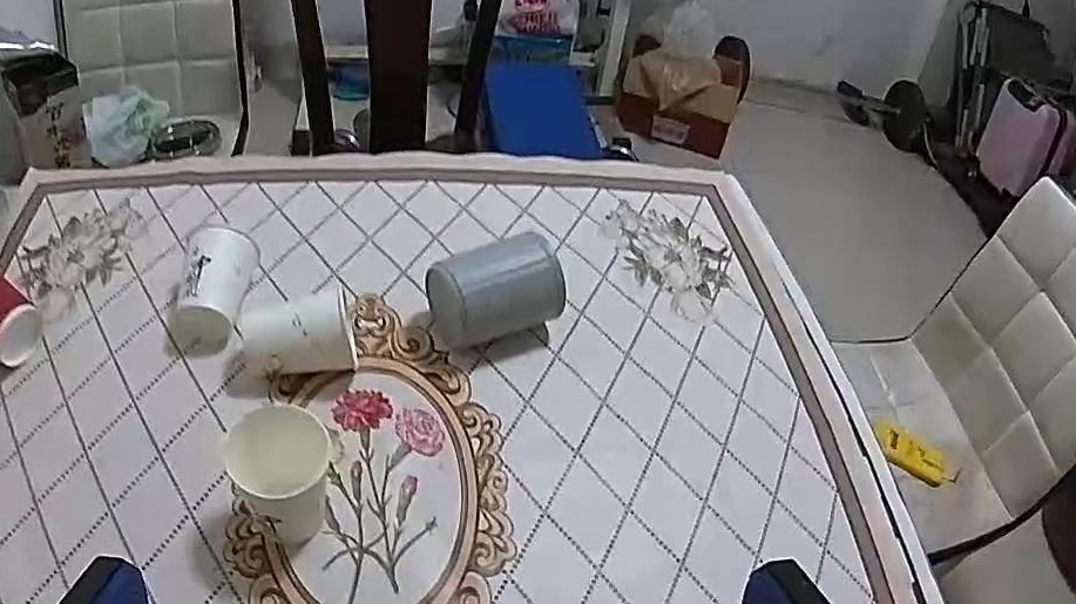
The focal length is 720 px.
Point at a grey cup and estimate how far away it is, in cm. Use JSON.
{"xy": [493, 290], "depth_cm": 61.1}
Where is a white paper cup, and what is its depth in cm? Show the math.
Position in the image: (279, 474)
Endpoints: (269, 520), (281, 405)
Span in the image = sqrt((281 - 269)^2 + (520 - 405)^2) = 116 px
True span: about 7.9 cm
Distance from the camera = focal length * true span / span in the image = 720 * 7.9 / 116 = 49.0 cm
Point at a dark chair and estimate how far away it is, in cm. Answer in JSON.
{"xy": [397, 20], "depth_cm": 130.0}
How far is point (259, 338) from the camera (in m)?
0.584
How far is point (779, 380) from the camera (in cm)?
65.3
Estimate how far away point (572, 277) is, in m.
0.732
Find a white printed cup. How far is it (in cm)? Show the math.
Position in the image: (211, 290)
Endpoints: (192, 357), (230, 229)
Span in the image = sqrt((230 - 192)^2 + (357 - 229)^2) = 134 px
True span: about 12.3 cm
Distance from the camera = focal length * true span / span in the image = 720 * 12.3 / 134 = 66.1 cm
